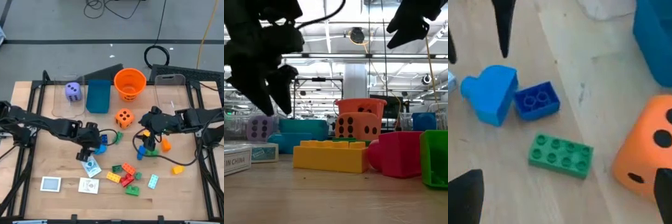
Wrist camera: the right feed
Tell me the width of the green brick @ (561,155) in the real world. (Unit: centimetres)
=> Approx. 3.5 centimetres.
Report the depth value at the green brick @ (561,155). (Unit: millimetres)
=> Approx. 313 millimetres.
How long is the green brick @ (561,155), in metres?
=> Approx. 0.065 metres.
